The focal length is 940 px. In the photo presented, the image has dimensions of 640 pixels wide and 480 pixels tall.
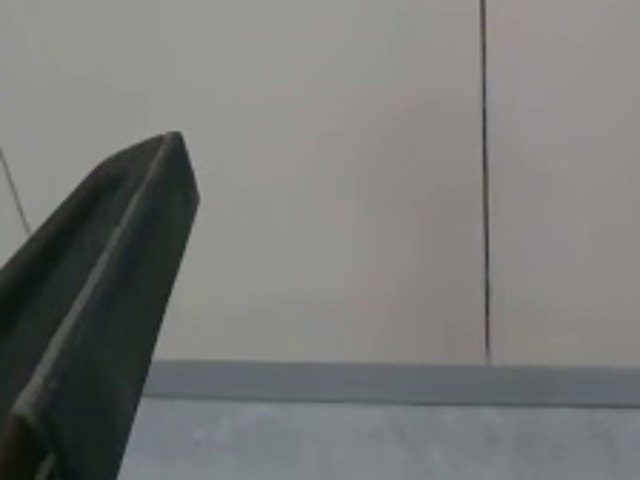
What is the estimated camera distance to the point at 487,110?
2.374 feet

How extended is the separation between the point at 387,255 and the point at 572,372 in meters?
0.264

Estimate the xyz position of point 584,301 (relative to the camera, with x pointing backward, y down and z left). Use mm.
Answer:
(-833, 57, -243)

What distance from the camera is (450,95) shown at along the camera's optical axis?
72.2 centimetres

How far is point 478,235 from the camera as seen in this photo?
80.3 cm

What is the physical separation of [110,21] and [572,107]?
35.7 centimetres

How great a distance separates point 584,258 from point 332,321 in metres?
0.244

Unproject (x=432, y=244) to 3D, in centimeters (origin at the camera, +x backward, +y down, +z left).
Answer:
(-81.6, 0.4, -10.1)

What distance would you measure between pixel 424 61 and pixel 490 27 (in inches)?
2.26

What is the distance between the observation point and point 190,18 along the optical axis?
71.6 centimetres

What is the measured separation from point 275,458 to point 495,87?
0.477 meters

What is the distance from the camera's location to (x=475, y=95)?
2.355ft

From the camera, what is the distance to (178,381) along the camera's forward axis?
1.045 m

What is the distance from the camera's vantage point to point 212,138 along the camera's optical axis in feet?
2.559

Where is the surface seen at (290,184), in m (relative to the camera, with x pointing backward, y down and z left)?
(-0.798, -0.047, 0.021)

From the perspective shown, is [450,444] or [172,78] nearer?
[172,78]

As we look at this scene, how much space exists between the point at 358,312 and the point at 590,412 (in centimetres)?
28.9

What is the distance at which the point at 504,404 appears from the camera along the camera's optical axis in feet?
3.260

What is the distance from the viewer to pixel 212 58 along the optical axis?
0.734 m
